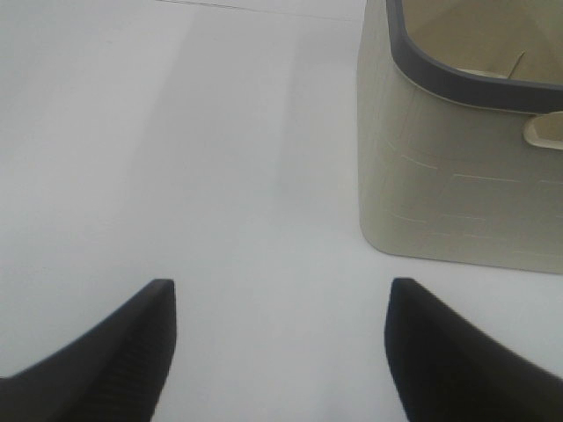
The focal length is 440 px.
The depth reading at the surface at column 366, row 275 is 40.7 cm.
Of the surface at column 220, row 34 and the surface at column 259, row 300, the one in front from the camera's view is the surface at column 259, row 300.
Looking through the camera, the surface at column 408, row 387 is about 10.5 cm away.
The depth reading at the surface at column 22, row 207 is 42.9 cm.
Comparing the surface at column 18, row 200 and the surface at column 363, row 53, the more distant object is the surface at column 363, row 53.
